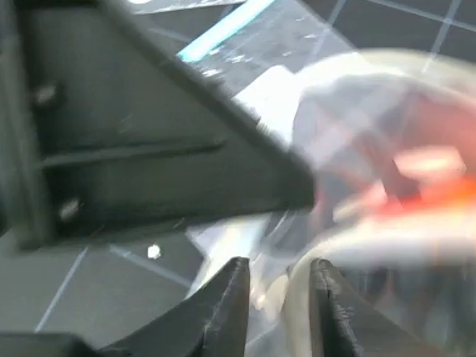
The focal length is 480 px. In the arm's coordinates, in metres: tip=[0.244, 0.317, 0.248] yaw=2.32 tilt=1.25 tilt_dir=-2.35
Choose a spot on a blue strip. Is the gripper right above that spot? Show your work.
Blue strip: at (228, 26)
Going straight down, the gripper lands at: (319, 351)
Offset right in the picture ≈ -0.082 m
Offset up in the picture ≈ 0.306 m
Picture right, in the arm's axes = (cos(yaw), sin(yaw)) = (cos(2.32), sin(2.32)) = (-0.681, 0.732)
Picture up, in the arm's axes = (-sin(yaw), cos(yaw)) = (-0.732, -0.681)
Move = offset right · picture right + offset up · picture up = -0.082 · (-0.681, 0.732) + 0.306 · (-0.732, -0.681) = (-0.168, -0.268) m
Goal = tip + move = (0.244, 0.317) + (-0.168, -0.268) = (0.076, 0.049) m
Distance to move = √((-0.168)² + (-0.268)²) = 0.316 m
Lined up (within 0.02 m)? 0.316 ≥ 0.02, so no
